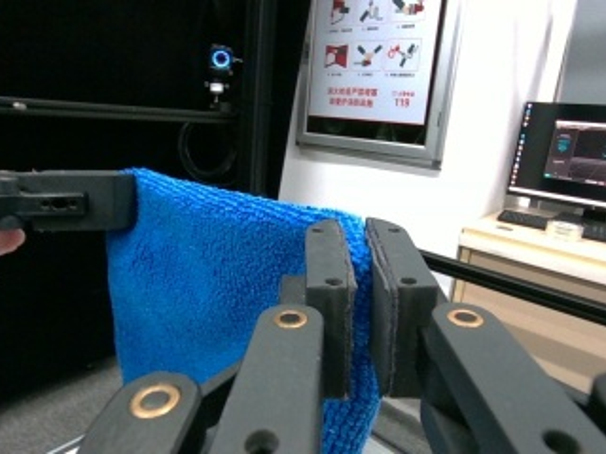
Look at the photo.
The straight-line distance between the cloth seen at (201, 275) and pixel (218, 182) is 1.450 m.
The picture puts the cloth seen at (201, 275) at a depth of 0.158 m.
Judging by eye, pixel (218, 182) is 1.568 m from the camera.
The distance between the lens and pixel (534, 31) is 1.478 m.
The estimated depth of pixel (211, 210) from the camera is 0.153 m.
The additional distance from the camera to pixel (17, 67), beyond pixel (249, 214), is 0.898 m.
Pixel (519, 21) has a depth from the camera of 1.360 m.
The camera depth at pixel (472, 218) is 1.399 m.
